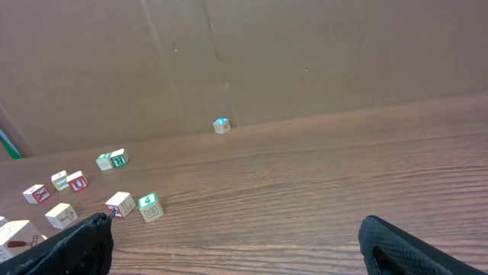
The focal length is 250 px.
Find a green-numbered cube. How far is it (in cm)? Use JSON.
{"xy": [149, 205], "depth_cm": 38.2}
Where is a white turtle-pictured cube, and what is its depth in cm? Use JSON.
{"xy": [62, 216], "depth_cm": 42.2}
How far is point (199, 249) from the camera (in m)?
0.320
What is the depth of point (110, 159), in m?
0.591
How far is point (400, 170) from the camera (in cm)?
36.2
